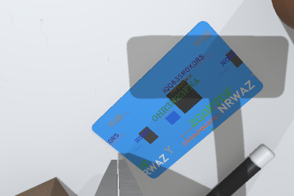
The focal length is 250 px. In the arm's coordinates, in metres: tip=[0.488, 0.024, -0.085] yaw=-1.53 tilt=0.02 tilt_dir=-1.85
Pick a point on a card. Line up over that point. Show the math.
Card: pixel (179, 101)
Going straight down, the gripper lands at: (117, 157)
Offset right in the image ~ 0.035 m
Offset up in the image ~ 0.036 m
Image right, in the arm's axes = (cos(yaw), sin(yaw)) = (cos(-1.53), sin(-1.53)) = (0.041, -0.999)
Image up, in the arm's axes = (-sin(yaw), cos(yaw)) = (0.999, 0.041)
Move = offset right * image right + offset up * image up = 0.035 * (0.041, -0.999) + 0.036 * (0.999, 0.041) = (0.037, -0.033) m
New position = tip + move = (0.488, 0.024) + (0.037, -0.033) = (0.525, -0.009) m
Length of the move = sqrt(0.037**2 + (-0.033)**2) = 0.050 m
Lined up before moving (within 0.02 m)? 0.050 >= 0.02, so no
